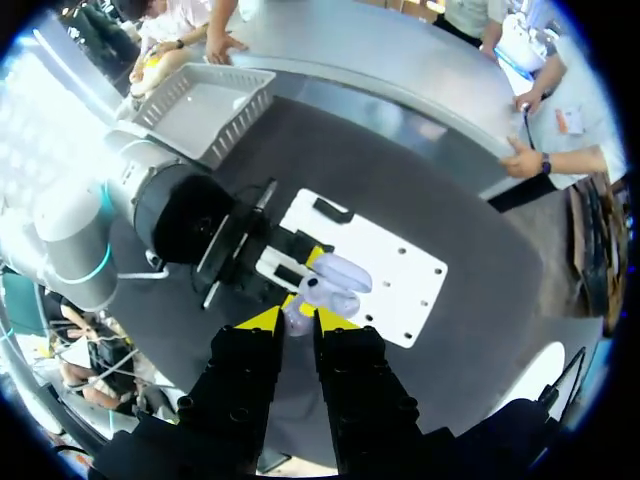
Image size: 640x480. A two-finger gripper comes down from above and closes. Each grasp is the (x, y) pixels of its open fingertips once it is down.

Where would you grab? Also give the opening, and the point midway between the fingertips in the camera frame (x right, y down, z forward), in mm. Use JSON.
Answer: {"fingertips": [[326, 225], [337, 204]], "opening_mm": 40, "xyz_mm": [39, -31, 337]}

